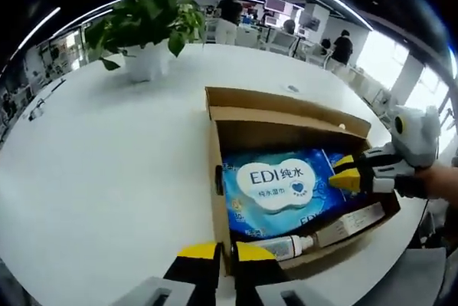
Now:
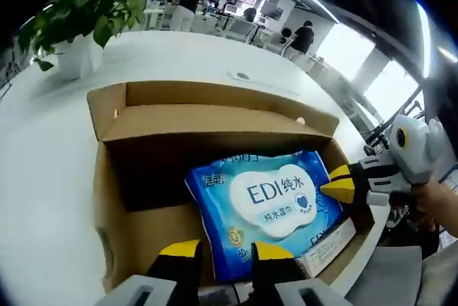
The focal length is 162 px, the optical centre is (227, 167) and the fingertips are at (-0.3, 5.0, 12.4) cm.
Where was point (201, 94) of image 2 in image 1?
[265, 102]
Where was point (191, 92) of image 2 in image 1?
[258, 99]
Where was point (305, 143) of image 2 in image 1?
[337, 142]
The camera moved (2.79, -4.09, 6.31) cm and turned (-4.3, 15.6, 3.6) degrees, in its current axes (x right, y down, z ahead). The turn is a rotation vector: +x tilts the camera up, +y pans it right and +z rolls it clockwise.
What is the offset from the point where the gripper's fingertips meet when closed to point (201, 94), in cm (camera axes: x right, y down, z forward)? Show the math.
Match in image 1: (265, 102)
Lens distortion: too large to triangulate
Estimated depth ≈ 24.9 cm
Right of the camera ≈ -4.5 cm
Down from the camera ≈ -12.1 cm
Offset = (right, down, depth) - fingertips = (-4.5, -12.1, 24.9) - (-0.3, 5.0, 12.4) = (-4.2, -17.1, 12.5) cm
Would closing now pinch that exact spot? no
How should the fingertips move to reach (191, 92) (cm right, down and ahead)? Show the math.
Match in image 1: (258, 99)
Lens distortion: too large to triangulate
Estimated depth ≈ 24.0 cm
Right of the camera ≈ -5.9 cm
Down from the camera ≈ -12.2 cm
Offset = (right, down, depth) - fingertips = (-5.9, -12.2, 24.0) - (-0.3, 5.0, 12.4) = (-5.6, -17.2, 11.6) cm
Would closing now pinch that exact spot? no
